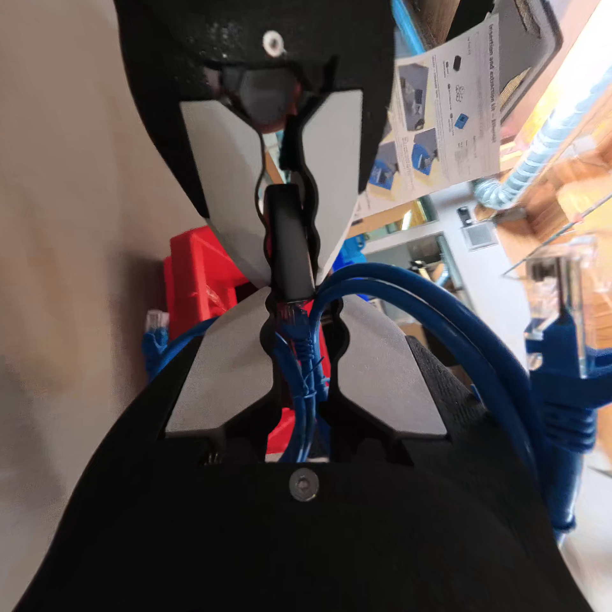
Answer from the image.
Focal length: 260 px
i need the depth for the surface at [557, 471]
Answer:
Approx. 0.058m
What's the as-the-crow-flies distance from the surface at [557, 471] to the black adapter at pixel [290, 244]?
Answer:
Approx. 0.115m
Which is at less depth: the red bin at pixel [198, 265] or the black adapter at pixel [290, 244]?
Answer:
The black adapter
In the actual world, the surface at [114, 409] is how far from the red bin at pixel [198, 265]?
Answer:
Approx. 0.132m
